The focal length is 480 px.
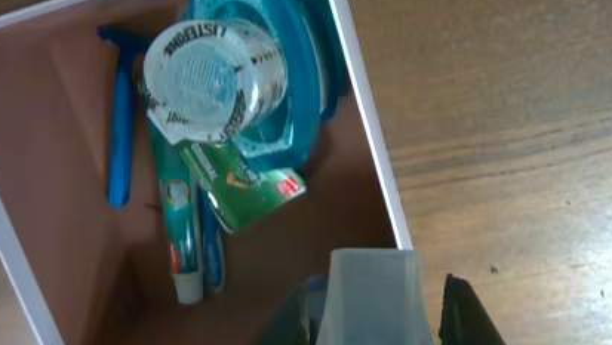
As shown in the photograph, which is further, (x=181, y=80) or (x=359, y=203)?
(x=359, y=203)

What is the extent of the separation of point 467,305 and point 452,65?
0.22m

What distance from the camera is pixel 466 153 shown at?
0.952ft

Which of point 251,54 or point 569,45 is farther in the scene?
point 569,45

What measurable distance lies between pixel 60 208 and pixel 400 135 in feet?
0.67

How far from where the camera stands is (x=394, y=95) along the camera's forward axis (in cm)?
28.7

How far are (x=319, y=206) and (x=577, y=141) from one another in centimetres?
16.5

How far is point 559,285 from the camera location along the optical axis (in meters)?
0.30

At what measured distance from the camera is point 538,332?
316mm

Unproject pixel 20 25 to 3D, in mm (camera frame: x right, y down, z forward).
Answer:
(-136, -71, 238)

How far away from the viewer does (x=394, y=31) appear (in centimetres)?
27.7

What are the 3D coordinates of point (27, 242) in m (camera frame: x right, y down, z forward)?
(-0.144, 0.036, 0.268)

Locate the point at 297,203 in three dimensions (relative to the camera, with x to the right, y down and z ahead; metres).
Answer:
(-0.005, 0.020, 0.318)

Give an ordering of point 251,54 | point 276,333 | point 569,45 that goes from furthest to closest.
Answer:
point 569,45 > point 251,54 > point 276,333

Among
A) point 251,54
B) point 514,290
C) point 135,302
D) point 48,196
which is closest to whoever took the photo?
point 251,54

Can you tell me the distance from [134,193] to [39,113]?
0.247 feet

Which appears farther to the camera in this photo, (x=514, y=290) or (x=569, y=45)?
(x=514, y=290)

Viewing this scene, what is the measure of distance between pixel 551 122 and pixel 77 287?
0.967 feet

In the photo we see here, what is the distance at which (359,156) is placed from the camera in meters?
0.30

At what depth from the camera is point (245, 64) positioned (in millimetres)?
121

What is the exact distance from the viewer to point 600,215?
287 millimetres

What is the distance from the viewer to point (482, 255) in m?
0.31

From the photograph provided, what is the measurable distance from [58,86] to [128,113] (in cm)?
4.9
